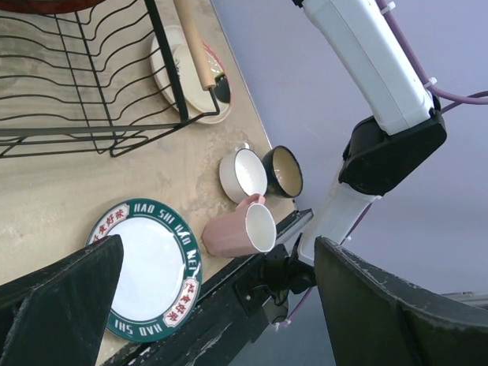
Prompt: What is the forward (approach-axis) distance from the jaw tips to the glossy plate seen at x=158, y=287? Roughly is fine.
Response: 14 centimeters

Prompt: How much do the fingers need to go left or right to get in line with the glossy plate seen at x=158, y=287? Roughly is fine.
Response: left by 10 centimeters

Prompt: What's the along-axis gap between the gripper tips and the pink mug? Roughly is fine.
Response: 22 centimeters

Prompt: Need to know: does aligning with the pink mug require a leftward move of the jaws?
Response: nope

